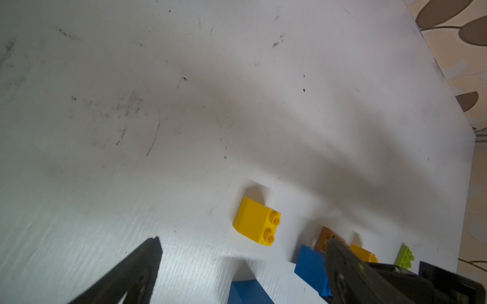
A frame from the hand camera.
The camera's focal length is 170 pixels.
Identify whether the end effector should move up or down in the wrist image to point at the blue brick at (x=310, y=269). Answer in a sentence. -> Camera frame says down.
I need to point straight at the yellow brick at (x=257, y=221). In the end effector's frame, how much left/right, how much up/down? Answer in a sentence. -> It's 14 millimetres to the right and 41 millimetres down in the gripper's frame.
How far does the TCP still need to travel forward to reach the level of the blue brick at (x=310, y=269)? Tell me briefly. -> Still 56 millimetres.
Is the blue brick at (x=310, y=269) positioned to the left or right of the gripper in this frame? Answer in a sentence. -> Pretty sure it's right.
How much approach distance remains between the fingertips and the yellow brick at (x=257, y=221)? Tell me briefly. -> Still 54 millimetres.
